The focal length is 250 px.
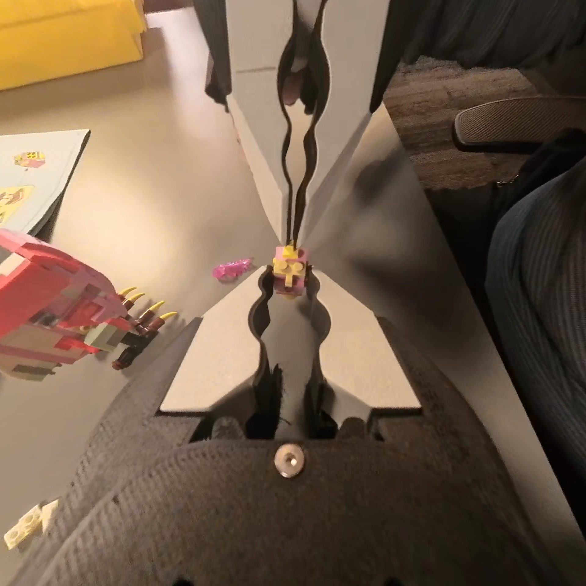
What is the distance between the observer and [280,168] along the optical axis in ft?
0.35

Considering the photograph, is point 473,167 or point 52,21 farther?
point 473,167

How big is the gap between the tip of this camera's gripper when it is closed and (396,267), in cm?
7.9

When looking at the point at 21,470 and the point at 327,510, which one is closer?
the point at 327,510

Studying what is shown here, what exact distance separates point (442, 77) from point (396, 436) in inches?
76.26

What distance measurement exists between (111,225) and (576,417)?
0.37m

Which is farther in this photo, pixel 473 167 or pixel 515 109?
pixel 473 167

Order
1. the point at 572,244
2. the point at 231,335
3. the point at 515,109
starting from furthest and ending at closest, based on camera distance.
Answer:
1. the point at 515,109
2. the point at 572,244
3. the point at 231,335

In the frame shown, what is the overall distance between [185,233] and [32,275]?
0.385ft

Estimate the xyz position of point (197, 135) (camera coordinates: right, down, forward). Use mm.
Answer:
(-96, -157, 245)

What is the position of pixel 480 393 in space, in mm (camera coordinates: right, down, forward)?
(109, 58, 143)

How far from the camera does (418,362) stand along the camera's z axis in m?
0.08

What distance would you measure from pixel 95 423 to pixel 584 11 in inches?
17.19

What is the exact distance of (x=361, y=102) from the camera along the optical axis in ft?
0.33

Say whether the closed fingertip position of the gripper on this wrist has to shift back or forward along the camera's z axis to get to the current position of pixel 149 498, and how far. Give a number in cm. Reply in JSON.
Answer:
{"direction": "back", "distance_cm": 10.7}

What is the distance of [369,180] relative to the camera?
0.21 meters

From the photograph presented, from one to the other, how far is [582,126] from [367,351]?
46.5 centimetres

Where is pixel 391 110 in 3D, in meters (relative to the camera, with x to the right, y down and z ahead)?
(0.503, -0.932, 1.259)

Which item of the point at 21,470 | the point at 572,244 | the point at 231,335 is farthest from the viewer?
the point at 572,244

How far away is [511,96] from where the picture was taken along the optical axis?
1249mm

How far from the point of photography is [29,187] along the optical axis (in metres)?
0.23

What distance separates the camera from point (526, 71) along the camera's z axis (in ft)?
4.27

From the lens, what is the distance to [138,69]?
29.9 centimetres

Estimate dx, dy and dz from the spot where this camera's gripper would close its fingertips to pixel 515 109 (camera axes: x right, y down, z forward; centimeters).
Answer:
(29.7, -23.1, 17.7)

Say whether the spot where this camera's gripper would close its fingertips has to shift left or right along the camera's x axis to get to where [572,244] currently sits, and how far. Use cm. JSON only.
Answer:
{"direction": "right", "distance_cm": 19.0}

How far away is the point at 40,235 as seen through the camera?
20.6cm
